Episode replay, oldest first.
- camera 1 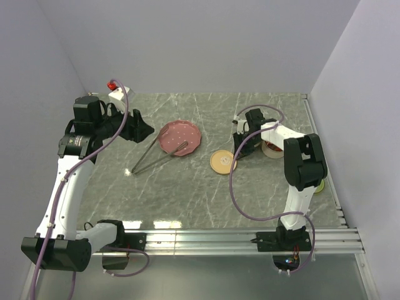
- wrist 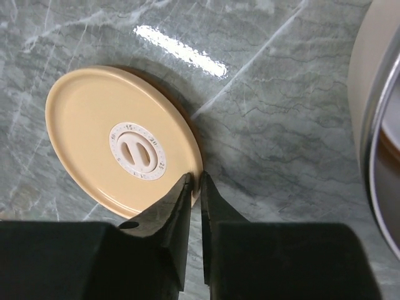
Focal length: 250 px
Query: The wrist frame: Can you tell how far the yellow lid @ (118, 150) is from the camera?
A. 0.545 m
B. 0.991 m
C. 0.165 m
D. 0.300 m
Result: C
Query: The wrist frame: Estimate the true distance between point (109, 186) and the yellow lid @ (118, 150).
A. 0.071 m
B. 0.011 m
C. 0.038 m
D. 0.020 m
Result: C
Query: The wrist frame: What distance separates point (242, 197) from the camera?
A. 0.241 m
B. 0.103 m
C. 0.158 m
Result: C
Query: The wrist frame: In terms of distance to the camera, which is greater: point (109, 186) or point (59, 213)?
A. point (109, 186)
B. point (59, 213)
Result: B
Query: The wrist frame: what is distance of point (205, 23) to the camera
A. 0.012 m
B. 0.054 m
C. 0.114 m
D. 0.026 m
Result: C
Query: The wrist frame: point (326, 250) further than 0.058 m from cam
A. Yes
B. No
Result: B
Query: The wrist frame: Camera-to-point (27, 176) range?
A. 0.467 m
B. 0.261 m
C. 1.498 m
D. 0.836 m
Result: B
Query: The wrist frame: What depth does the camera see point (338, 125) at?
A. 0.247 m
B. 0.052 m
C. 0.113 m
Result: C
